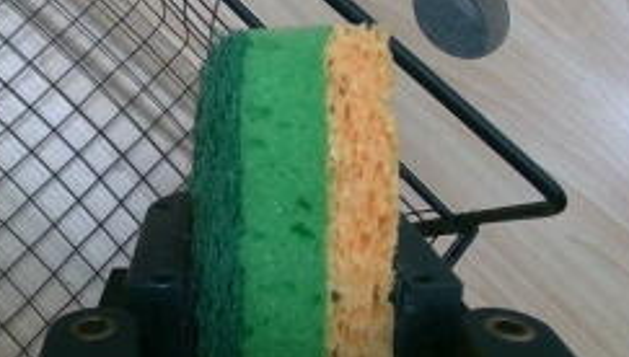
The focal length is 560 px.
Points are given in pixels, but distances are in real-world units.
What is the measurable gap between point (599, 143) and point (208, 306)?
26.5cm

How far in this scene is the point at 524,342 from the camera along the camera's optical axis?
0.244 feet

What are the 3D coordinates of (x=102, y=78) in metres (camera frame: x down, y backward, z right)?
(-0.041, -0.218, -0.086)

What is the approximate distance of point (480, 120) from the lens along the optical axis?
123 millimetres

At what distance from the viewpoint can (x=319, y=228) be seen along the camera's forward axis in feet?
0.231

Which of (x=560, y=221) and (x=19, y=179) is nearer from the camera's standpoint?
(x=19, y=179)

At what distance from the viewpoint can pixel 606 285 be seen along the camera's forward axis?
0.277m

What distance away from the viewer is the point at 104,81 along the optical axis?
21.8 cm

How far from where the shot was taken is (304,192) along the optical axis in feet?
0.232

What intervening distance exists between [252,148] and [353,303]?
23 mm

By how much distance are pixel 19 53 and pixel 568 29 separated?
0.834ft

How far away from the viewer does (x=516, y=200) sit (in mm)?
271

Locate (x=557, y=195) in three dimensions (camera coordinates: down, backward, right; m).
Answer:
(0.004, -0.125, 0.049)

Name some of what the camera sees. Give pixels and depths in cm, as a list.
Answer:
- sponge (296,267): 6.9 cm

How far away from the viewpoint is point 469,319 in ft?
0.258

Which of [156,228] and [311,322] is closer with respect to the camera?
[311,322]

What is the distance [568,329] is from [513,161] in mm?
174

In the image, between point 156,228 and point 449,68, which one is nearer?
point 156,228
